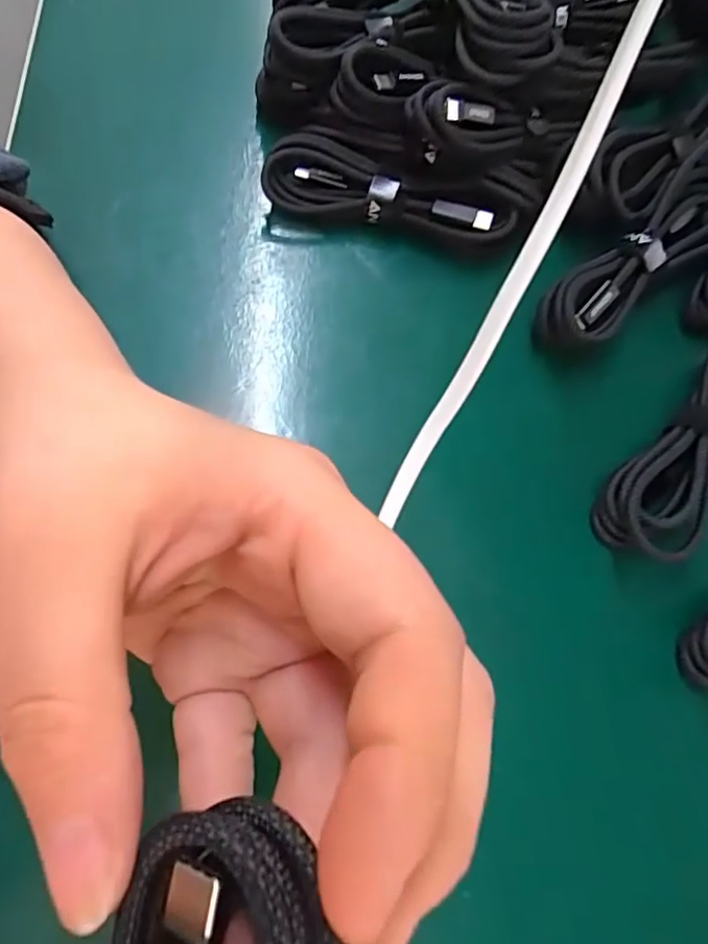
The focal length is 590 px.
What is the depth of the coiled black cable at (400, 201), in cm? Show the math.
Endpoints: (262, 166), (533, 215)
Real size ≈ 12.4 cm
Size in pixels = √((533 - 262)² + (215 - 166)²) = 275 px
Distance = focal length · real size / size in pixels = 590 · 12.4 / 275 = 26.6 cm
